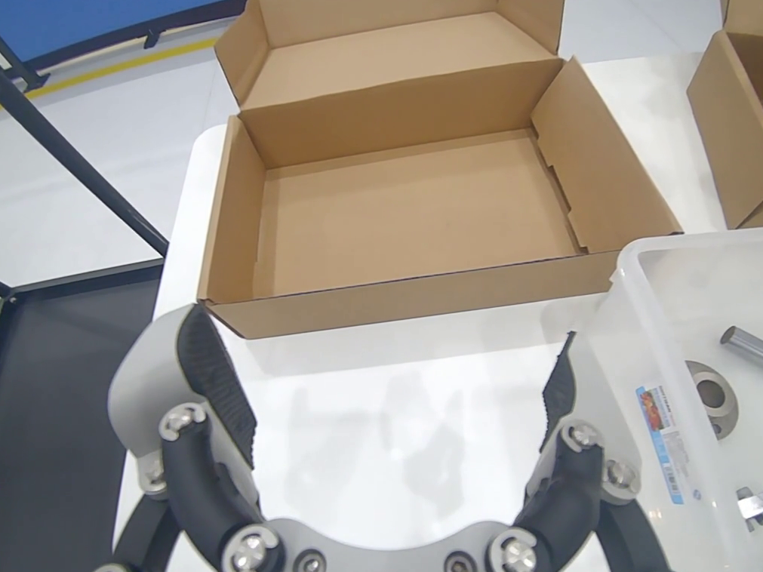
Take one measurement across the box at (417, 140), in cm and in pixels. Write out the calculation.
Physical size ≈ 31.7 cm
Opposite edges: (220, 167), (610, 114)
Size in the image = √((610 − 220)² + (167 − 114)²) = 394 px
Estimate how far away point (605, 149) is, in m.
0.277
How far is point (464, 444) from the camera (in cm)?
24.7
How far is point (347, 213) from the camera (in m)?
0.346
